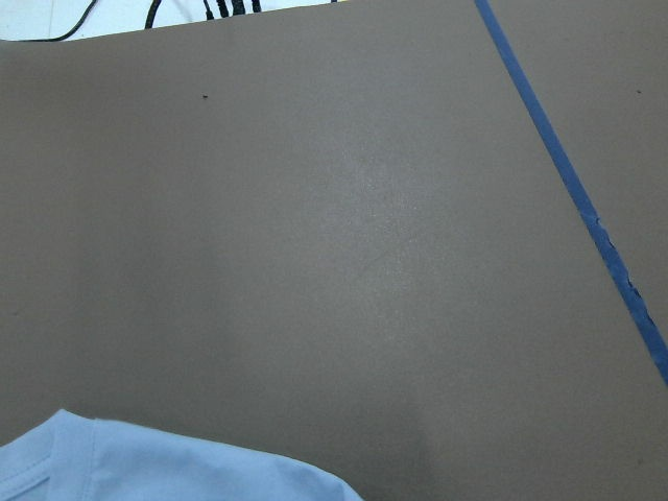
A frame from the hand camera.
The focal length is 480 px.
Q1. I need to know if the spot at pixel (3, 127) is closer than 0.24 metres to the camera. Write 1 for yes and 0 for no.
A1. 0

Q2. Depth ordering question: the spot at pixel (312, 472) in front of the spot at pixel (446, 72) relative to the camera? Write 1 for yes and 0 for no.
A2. 1

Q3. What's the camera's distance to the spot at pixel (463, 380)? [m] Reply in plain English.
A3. The picture puts the spot at pixel (463, 380) at a depth of 0.240 metres.

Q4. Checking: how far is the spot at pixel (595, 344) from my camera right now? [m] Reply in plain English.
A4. Looking through the camera, the spot at pixel (595, 344) is about 0.248 metres away.

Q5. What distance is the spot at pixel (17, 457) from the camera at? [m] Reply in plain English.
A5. Measured from the camera, the spot at pixel (17, 457) is 0.224 metres away.

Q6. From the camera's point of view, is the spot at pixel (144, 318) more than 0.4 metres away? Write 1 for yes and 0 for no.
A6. 0

